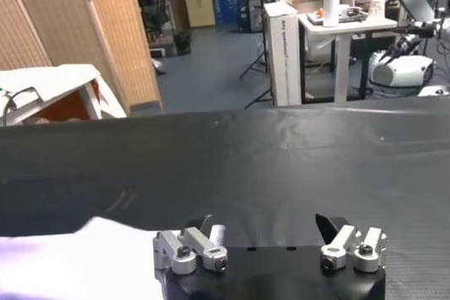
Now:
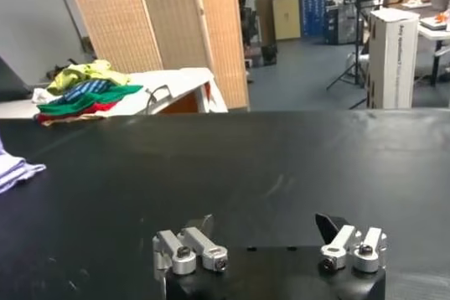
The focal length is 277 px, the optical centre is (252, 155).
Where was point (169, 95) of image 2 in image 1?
[38, 98]
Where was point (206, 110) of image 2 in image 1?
[97, 111]
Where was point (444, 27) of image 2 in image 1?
[322, 22]
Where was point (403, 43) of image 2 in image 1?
[287, 38]
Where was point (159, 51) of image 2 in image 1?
[41, 41]
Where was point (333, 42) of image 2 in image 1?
[246, 30]
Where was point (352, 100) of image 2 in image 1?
[261, 89]
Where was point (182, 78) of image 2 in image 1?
[58, 77]
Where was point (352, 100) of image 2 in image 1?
[260, 90]
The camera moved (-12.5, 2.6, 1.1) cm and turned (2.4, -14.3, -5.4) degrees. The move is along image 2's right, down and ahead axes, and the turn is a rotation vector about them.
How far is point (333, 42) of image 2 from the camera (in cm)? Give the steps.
In image 1: (246, 30)
Lens distortion: small
With the camera's turn undone = (246, 30) rotated by (-2.4, 14.3, 5.4) degrees = (327, 43)
Parallax in x = 327 - 333 = -6 px, too small to triangulate
Depth by eye: about 556.1 cm
